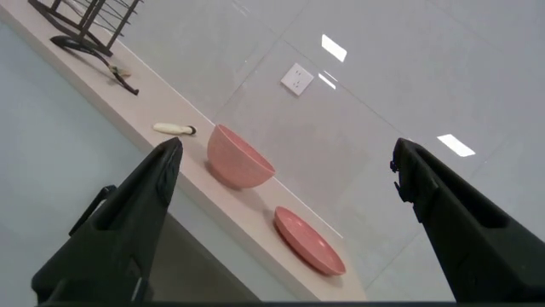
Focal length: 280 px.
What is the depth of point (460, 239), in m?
0.078
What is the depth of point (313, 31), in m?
0.894
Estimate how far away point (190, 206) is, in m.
0.392
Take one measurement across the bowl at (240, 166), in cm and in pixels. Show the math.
Real size ≈ 11.8 cm
Edges: (209, 142), (261, 183)
Size in the image = √((261 - 209)² + (183 - 142)²) = 66 px
